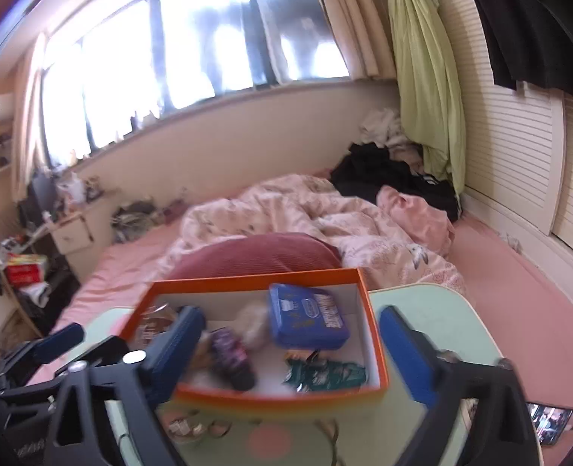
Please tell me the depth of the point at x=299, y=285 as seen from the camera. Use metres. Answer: 0.228 m
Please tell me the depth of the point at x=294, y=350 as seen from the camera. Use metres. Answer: 0.179 m
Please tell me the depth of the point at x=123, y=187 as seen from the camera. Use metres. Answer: 1.228 m
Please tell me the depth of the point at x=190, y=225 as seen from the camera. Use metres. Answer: 0.695 m
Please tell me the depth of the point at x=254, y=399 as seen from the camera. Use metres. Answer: 0.117 m
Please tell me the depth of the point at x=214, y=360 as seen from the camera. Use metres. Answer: 0.177 m
